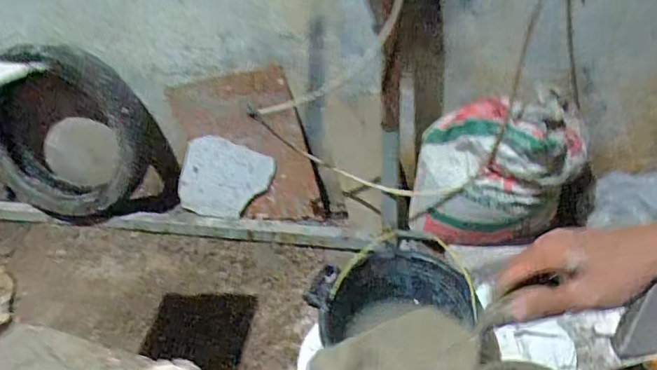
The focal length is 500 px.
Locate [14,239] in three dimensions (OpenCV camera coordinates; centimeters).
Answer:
(-89.0, 15.4, 141.8)

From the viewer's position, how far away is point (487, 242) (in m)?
1.169

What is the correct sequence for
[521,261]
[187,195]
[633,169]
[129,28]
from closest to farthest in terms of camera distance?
1. [521,261]
2. [633,169]
3. [129,28]
4. [187,195]

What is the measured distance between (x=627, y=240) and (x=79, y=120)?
1.386 metres

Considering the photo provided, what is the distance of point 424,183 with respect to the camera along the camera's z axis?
1169 mm

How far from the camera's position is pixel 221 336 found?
1153 mm

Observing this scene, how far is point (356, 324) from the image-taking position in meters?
0.992

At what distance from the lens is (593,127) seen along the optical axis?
108.7 cm

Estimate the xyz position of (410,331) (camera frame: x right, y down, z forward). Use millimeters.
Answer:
(166, 295, 1007)

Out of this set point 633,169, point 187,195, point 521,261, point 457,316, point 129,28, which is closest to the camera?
point 521,261

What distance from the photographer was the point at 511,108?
3.139 feet

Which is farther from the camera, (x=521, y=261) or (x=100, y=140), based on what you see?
(x=100, y=140)

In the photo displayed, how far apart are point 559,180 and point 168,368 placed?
81.6 cm

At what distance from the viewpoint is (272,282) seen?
1280 millimetres

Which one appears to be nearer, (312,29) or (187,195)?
(312,29)

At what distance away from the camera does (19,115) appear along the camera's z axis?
4.668 feet

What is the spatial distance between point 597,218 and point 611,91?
288 millimetres

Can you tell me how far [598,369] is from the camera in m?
1.007

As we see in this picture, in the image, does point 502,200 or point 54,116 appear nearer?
point 502,200

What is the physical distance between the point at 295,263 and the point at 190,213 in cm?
37.1

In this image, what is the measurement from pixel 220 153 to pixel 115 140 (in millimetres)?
300

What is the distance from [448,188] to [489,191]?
0.087 metres

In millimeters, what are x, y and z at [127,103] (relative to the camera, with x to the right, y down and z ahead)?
(-543, -221, 1356)
